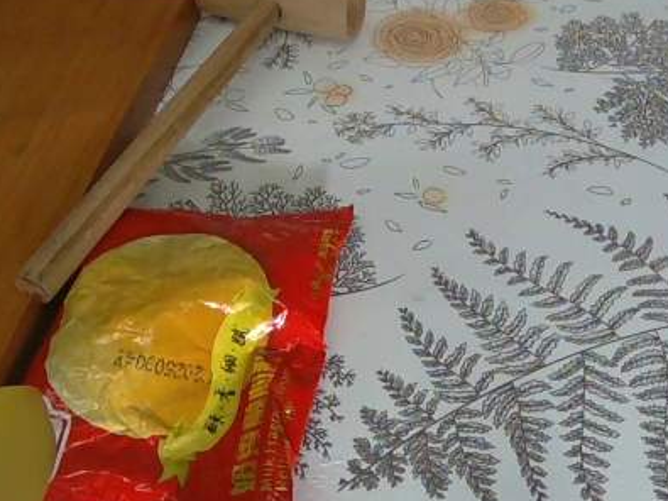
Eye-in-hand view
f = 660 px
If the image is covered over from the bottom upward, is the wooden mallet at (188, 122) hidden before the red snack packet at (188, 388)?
no
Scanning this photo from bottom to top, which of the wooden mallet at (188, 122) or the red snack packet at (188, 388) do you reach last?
the wooden mallet
